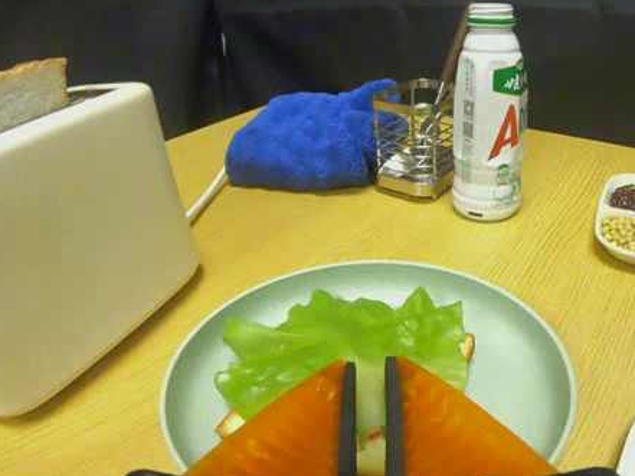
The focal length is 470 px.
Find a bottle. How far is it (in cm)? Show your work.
Location: (487, 108)
Edge pixels: (452, 111), (527, 113)
Apparent span = √((527 - 452)² + (113 - 111)²) = 75 px
True span ≈ 6.4 cm
Distance = focal length · true span / apparent span = 470 · 6.4 / 75 = 40.1 cm
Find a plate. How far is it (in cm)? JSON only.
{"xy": [521, 362], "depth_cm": 24.1}
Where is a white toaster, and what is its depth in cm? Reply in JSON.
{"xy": [32, 260], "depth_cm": 19.8}
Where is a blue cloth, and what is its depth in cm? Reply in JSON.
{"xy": [307, 143], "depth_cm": 51.0}
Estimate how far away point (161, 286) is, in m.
0.298
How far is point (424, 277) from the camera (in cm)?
30.2
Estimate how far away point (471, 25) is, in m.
0.360
